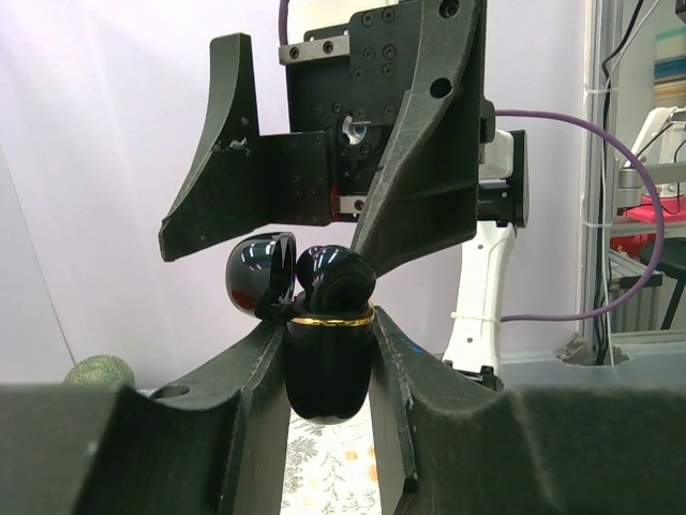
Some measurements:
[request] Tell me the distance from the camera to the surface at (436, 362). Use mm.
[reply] approx. 93 mm
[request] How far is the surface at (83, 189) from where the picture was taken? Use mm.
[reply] approx. 788 mm
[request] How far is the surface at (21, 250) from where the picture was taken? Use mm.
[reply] approx. 813 mm
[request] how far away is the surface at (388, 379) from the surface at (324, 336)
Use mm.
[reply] approx. 28 mm
